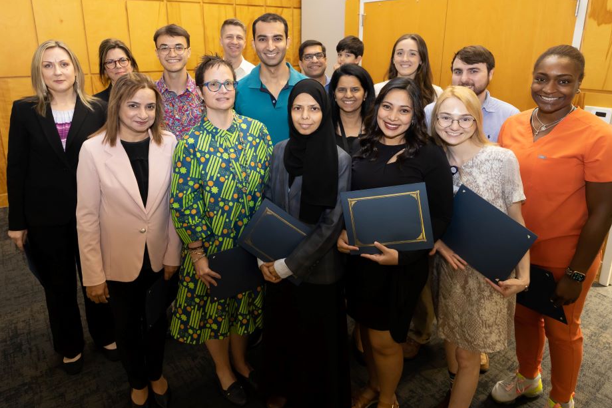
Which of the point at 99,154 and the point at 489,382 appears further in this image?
the point at 489,382

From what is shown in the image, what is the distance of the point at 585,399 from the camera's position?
7.78ft

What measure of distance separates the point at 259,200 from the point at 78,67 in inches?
51.0

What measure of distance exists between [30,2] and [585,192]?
5.80 meters

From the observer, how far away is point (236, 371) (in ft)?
8.33

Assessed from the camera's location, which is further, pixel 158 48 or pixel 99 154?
pixel 158 48

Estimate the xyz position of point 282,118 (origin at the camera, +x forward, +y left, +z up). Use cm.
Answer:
(277, 15, 54)

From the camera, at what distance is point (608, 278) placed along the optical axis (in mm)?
3536

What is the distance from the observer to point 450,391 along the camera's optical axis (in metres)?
2.04

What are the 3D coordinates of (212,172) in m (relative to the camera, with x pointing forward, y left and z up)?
(1.91, 0.41, 0.14)

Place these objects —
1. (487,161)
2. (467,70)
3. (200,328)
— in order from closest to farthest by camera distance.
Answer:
(487,161)
(200,328)
(467,70)

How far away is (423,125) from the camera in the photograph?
1734 mm

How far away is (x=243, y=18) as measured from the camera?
6589 mm

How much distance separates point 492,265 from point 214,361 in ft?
5.08

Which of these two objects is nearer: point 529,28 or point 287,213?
point 287,213

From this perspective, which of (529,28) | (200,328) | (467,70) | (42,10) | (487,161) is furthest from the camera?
(42,10)

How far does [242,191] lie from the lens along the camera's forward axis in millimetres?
1966

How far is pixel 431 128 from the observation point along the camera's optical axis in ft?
5.89

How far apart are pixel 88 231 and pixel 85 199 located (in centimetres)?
15

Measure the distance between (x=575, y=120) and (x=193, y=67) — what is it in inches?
217

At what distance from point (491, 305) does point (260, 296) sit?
3.64 feet

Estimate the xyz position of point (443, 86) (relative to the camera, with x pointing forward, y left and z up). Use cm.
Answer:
(477, -152, 130)

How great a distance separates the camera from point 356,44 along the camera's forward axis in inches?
133
